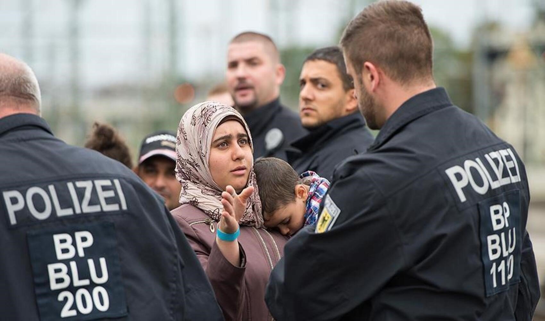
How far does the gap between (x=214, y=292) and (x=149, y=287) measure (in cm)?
55

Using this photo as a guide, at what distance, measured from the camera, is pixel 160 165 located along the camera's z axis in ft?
36.0

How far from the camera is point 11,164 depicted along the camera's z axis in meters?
5.90

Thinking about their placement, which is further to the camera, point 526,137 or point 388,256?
point 526,137

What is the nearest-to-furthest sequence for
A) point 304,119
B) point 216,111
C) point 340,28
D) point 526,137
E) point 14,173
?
point 14,173
point 216,111
point 304,119
point 340,28
point 526,137

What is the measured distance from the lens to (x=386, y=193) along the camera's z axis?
5937 mm

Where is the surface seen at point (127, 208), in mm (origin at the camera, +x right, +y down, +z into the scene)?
(-505, 166, 6133)

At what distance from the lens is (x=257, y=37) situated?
13.6m

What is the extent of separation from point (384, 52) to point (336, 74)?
446cm

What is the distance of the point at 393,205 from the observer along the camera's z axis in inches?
234

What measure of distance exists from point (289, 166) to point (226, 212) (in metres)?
1.09

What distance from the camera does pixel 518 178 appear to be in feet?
21.9

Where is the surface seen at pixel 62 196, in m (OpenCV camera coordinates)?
(-0.71, 0.12, 5.94)

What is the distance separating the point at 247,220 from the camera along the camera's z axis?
7172 millimetres

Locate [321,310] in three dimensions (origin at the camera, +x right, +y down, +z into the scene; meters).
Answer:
(0.17, 0.52, 6.10)

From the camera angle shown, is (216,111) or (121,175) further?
(216,111)

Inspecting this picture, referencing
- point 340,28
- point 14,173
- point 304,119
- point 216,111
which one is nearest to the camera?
point 14,173

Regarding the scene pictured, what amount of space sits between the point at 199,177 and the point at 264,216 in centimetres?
34

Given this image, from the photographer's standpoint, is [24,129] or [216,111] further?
[216,111]

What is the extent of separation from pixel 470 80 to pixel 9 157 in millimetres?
52192

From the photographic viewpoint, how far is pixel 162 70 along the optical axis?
32.9 meters

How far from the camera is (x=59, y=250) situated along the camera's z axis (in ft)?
19.1

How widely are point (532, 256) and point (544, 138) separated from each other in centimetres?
3920
